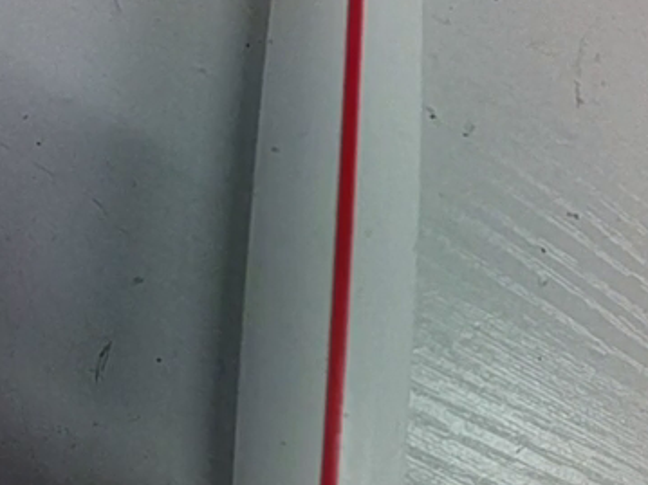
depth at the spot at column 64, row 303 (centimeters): 9.8
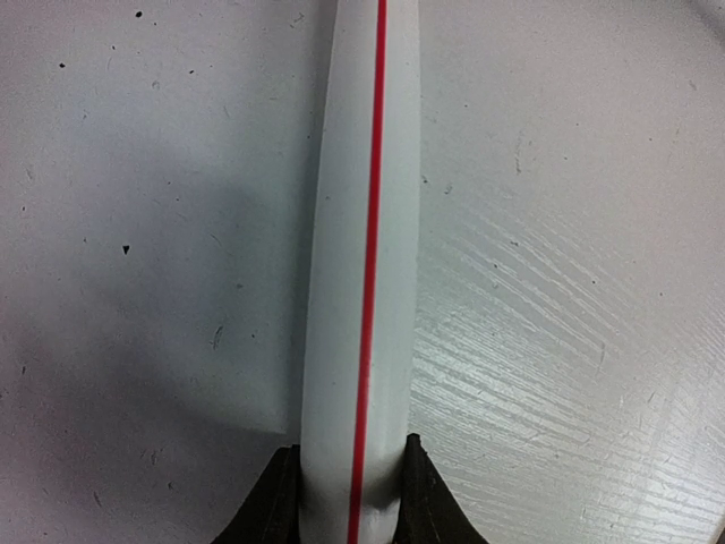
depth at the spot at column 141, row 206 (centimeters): 10.1
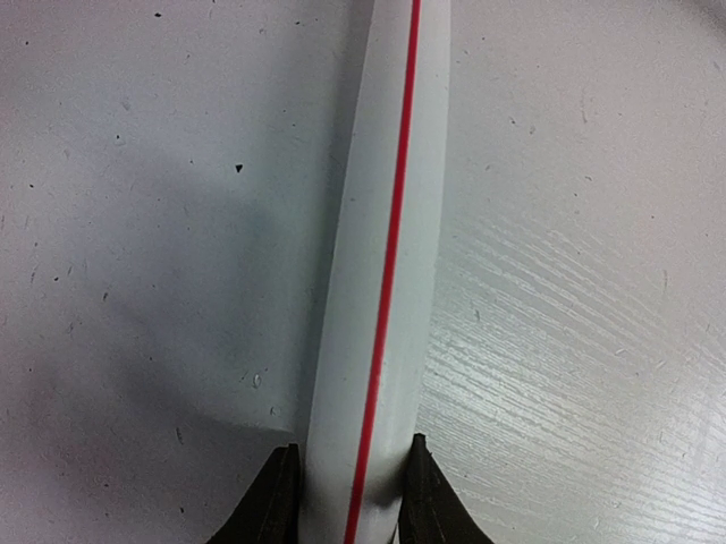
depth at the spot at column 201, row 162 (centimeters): 11.0
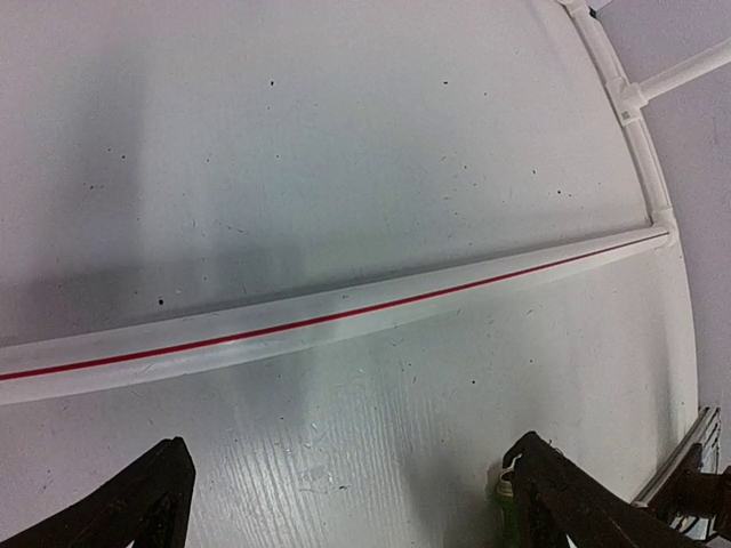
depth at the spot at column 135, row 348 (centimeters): 16.3
